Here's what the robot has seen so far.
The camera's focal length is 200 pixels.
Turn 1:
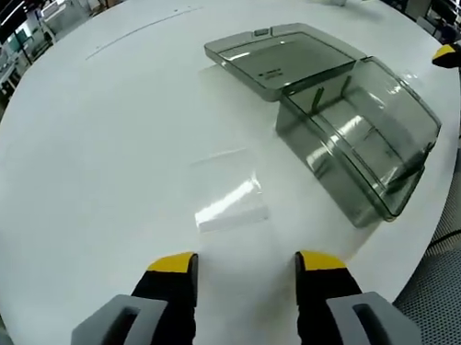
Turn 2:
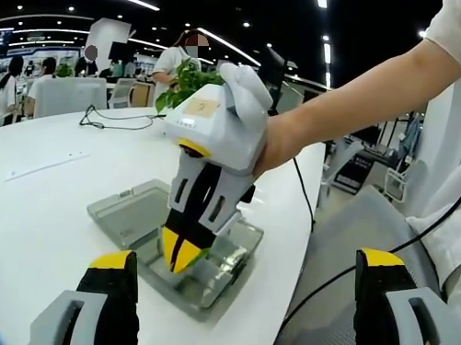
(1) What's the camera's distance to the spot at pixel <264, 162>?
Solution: 192mm
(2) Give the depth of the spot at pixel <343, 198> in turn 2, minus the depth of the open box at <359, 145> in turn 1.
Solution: 2265mm
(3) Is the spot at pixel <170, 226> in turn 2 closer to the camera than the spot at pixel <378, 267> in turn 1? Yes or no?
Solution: No
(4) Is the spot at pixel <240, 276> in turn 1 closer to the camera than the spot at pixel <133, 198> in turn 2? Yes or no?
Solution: Yes
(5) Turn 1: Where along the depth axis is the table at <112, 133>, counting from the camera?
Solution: 172mm
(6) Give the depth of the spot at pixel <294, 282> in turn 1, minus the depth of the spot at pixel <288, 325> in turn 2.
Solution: -71mm
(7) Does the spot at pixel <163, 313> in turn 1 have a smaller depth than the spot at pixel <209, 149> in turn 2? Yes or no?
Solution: Yes
